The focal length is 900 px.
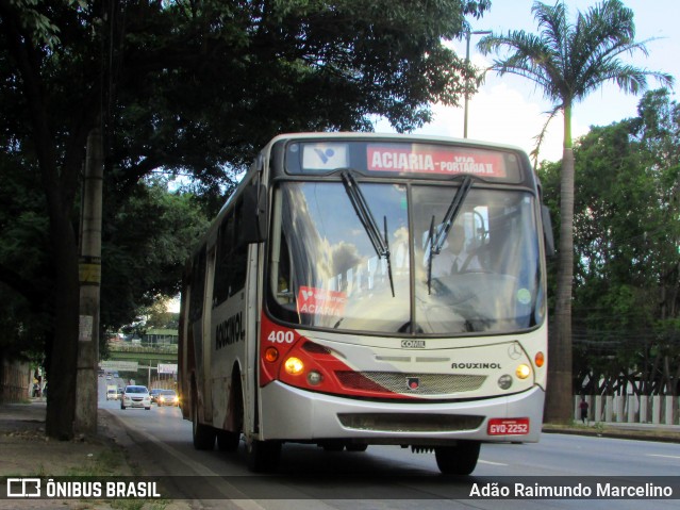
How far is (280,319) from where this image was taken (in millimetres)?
8672

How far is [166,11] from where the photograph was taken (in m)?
13.6

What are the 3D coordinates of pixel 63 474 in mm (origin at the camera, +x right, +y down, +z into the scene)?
(-2759, 2186, 8991)

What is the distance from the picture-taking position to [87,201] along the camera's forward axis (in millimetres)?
15099

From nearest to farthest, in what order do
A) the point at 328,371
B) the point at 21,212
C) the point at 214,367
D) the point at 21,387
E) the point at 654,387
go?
the point at 328,371, the point at 214,367, the point at 21,212, the point at 654,387, the point at 21,387

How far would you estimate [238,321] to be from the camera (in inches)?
396

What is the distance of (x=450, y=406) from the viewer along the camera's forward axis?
8.57 meters

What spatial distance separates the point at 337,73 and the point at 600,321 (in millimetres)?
33934

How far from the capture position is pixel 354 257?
8859 millimetres

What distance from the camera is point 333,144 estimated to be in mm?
9273

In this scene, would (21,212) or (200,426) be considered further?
(21,212)

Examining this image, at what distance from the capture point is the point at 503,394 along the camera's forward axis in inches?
345

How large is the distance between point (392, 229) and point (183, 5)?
22.1 feet

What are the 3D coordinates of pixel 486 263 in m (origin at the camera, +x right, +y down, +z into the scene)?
(1.47, 0.09, 9.01)

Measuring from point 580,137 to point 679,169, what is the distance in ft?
24.3

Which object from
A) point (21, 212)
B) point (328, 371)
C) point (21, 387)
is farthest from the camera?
point (21, 387)

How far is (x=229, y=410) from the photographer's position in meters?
10.7

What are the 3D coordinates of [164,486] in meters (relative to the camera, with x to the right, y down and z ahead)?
(-1.88, 2.47, 9.66)

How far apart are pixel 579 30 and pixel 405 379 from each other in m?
23.0

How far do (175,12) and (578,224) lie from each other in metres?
37.0

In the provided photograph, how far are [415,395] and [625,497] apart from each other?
2.56 metres

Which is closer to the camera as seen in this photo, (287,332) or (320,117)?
(287,332)
